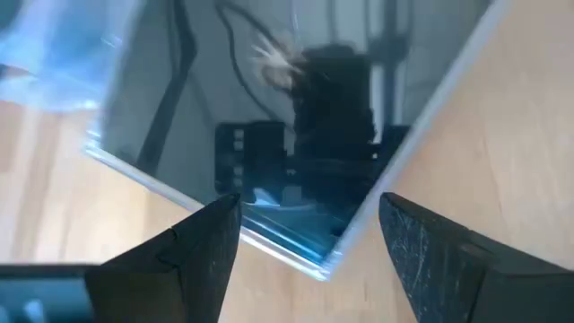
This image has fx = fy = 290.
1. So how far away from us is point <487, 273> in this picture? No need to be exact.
6cm
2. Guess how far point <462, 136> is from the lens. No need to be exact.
13cm
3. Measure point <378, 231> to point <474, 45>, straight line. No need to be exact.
10cm
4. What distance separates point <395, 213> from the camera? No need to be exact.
10cm
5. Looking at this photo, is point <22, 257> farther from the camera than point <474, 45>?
Yes
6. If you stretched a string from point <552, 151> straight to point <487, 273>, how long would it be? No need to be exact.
9cm
